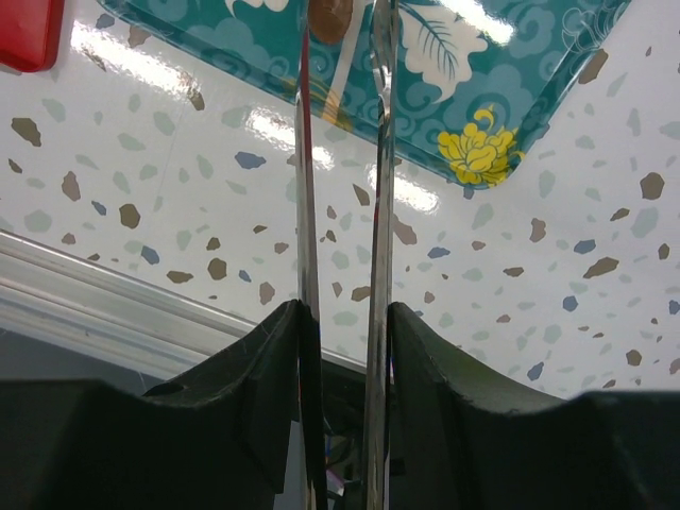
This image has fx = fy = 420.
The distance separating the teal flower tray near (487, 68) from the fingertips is 18.4 cm.
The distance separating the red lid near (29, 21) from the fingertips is 24.8 cm.
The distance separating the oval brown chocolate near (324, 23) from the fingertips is 16.9 cm.
